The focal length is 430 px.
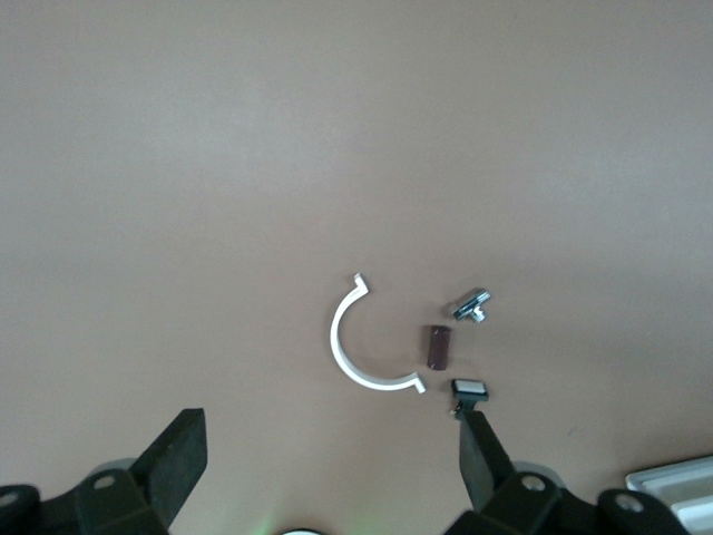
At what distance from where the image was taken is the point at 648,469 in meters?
0.671

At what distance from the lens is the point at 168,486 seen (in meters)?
0.123

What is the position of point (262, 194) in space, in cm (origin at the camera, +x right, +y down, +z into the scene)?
(-13.9, -11.1, 61.5)

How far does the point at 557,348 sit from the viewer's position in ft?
2.103

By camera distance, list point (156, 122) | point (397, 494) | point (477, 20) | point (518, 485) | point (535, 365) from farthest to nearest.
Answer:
1. point (397, 494)
2. point (535, 365)
3. point (156, 122)
4. point (477, 20)
5. point (518, 485)

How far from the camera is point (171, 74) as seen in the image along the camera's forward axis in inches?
23.23

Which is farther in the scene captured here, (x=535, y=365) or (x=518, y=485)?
(x=535, y=365)

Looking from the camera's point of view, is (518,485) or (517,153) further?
(517,153)

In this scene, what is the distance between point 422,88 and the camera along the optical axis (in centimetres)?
58.1

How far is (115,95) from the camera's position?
59.8 centimetres

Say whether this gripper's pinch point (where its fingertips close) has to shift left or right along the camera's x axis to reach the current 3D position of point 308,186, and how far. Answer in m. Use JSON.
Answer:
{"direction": "left", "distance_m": 0.063}

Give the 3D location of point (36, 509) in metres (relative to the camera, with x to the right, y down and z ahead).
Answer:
(-0.074, 0.054, 0.098)

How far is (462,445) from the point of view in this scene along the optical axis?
15.6 cm

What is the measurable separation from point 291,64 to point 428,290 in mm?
367

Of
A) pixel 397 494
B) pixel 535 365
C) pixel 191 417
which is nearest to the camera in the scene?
pixel 191 417

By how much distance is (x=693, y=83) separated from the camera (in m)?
0.567

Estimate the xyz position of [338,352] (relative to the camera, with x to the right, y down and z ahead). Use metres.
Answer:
(-0.032, 0.119, 0.641)

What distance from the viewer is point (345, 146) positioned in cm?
59.9

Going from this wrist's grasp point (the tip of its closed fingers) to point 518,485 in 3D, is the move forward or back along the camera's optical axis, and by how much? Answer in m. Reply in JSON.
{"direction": "back", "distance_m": 0.058}

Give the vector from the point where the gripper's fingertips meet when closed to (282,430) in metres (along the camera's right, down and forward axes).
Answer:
(-0.113, 0.189, 0.518)

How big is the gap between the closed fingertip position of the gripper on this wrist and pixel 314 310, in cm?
48.3

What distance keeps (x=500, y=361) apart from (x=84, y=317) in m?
0.640

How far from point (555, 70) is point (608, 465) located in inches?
23.45

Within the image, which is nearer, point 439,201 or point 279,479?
point 439,201

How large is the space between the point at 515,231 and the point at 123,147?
1.872 feet

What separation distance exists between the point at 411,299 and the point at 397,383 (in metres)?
0.129

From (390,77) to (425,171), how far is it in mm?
133
